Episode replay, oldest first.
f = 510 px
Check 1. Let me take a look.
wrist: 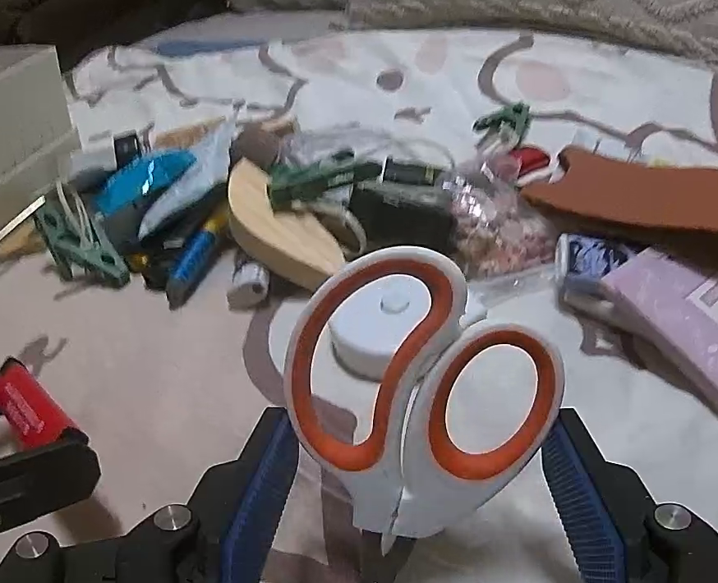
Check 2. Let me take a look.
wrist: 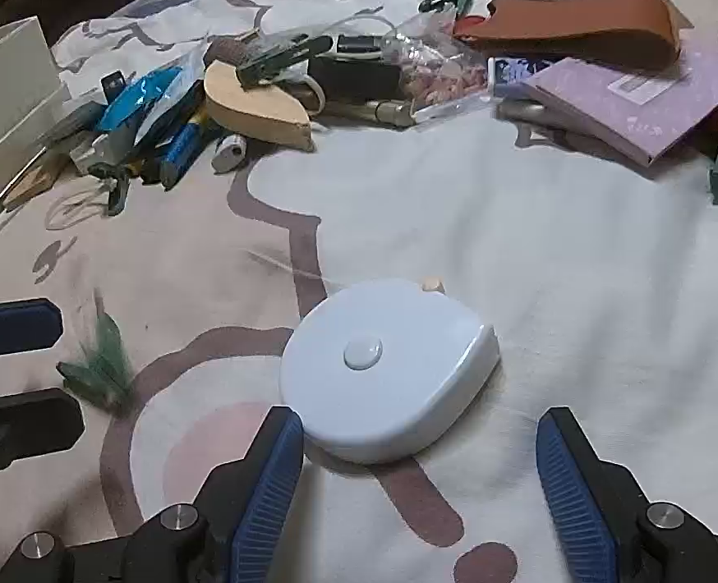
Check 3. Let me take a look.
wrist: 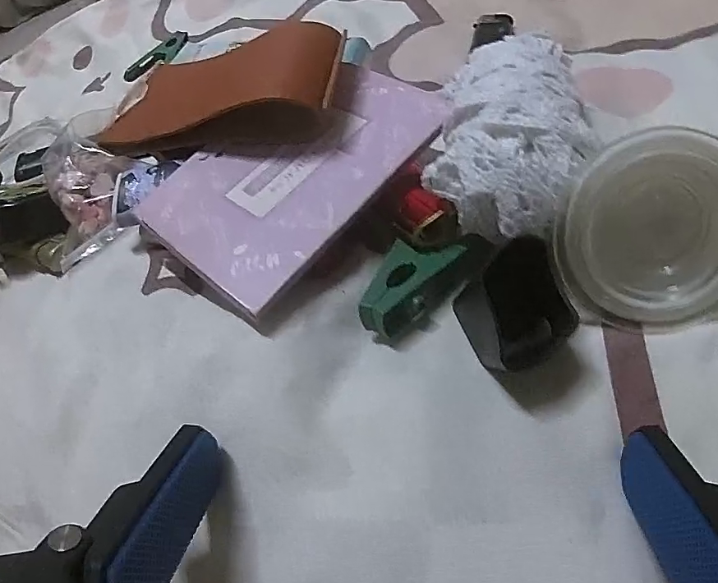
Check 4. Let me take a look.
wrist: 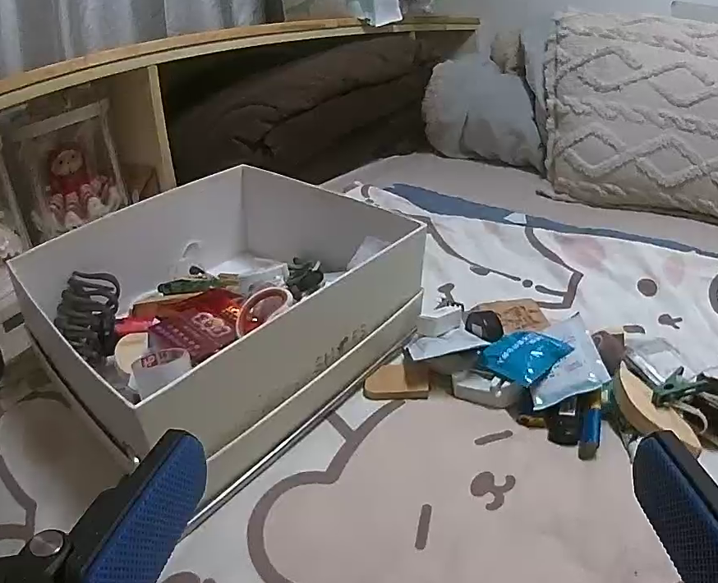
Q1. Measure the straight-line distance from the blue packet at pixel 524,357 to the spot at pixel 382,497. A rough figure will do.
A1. Looks like 168 mm.

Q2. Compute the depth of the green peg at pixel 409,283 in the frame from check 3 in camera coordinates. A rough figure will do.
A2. Approximately 132 mm.

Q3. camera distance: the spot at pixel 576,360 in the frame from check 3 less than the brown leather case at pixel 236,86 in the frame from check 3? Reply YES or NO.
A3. YES

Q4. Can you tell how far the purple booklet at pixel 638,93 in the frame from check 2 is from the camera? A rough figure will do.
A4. 169 mm, roughly.

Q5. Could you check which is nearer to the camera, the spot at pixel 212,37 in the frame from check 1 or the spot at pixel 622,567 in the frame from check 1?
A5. It's the spot at pixel 622,567 in the frame from check 1.

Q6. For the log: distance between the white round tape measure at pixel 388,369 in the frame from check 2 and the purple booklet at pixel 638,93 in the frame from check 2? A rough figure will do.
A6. About 150 mm apart.

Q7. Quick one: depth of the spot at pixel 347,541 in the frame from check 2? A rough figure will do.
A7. Roughly 106 mm.

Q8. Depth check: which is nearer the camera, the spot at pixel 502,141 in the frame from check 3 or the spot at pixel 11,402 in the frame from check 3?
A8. It's the spot at pixel 502,141 in the frame from check 3.

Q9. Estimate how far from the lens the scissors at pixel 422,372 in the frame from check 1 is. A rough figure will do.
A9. 103 mm.

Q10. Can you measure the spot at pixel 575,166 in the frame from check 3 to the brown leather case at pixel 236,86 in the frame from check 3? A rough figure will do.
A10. About 107 mm apart.

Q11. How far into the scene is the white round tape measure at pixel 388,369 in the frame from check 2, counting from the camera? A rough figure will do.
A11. That's 124 mm.

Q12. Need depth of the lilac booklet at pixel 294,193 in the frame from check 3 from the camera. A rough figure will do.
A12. Around 146 mm.

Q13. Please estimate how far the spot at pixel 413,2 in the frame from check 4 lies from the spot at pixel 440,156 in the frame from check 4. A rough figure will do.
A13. I get 368 mm.

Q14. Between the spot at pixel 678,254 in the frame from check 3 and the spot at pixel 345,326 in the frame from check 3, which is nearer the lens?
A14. The spot at pixel 678,254 in the frame from check 3, by the look of it.

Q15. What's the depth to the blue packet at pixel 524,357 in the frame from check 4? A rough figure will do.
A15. I'd estimate 402 mm.

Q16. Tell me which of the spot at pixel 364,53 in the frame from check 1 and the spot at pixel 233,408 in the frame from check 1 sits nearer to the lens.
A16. It looks like the spot at pixel 233,408 in the frame from check 1 is nearer.

